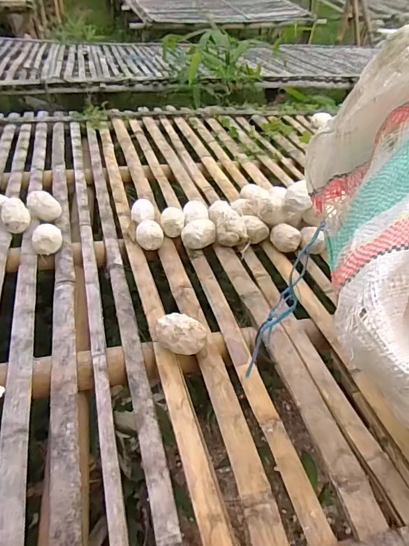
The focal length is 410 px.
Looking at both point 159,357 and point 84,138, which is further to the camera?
point 84,138

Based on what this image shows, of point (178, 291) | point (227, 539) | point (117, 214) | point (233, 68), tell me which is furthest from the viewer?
point (233, 68)

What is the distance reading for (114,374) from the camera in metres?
0.706

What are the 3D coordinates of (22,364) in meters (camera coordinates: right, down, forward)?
(-0.304, 0.153, 0.693)

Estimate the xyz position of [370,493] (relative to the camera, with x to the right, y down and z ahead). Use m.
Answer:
(0.224, 0.297, 0.558)

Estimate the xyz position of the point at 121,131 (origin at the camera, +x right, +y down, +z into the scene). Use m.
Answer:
(-0.311, -0.531, 1.560)

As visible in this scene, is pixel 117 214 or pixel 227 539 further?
pixel 117 214

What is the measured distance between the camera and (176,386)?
2.197 feet

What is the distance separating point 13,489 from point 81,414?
145mm

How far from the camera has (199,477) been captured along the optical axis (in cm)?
56.1

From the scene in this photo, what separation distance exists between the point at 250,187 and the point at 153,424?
739 millimetres

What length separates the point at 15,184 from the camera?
1.202 m

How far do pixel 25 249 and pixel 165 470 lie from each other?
0.625m

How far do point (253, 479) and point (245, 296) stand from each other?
37.5 cm

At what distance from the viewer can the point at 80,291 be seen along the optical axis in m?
0.855

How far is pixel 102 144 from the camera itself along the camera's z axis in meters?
1.454

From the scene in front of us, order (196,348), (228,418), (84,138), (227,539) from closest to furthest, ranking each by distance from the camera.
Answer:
(227,539)
(228,418)
(196,348)
(84,138)

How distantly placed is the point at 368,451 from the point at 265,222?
1.871ft

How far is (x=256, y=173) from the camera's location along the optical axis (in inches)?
53.41

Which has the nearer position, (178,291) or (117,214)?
(178,291)

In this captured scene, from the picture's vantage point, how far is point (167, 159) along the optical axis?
141.2cm

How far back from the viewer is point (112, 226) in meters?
1.062
